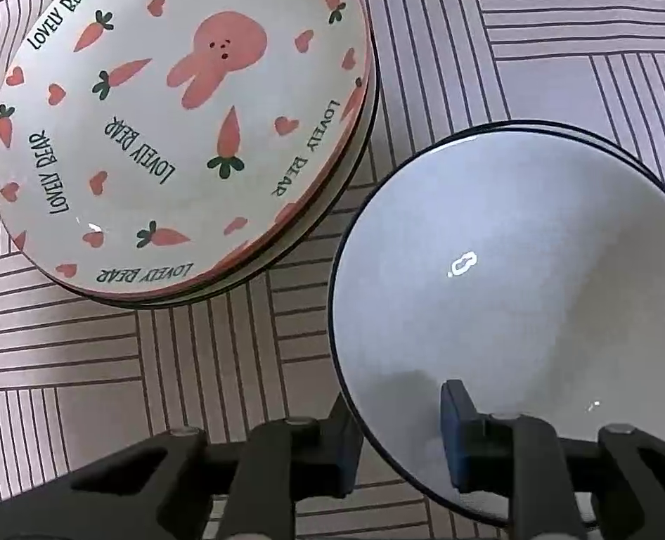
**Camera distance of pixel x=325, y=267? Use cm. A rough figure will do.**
~23 cm

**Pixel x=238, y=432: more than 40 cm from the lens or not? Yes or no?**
No

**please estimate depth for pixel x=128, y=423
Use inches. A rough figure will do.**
~9 in

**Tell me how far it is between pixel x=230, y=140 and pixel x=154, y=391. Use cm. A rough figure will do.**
~11 cm

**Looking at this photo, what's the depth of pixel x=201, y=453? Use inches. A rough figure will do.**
~4 in

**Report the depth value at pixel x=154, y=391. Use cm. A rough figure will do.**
~22 cm

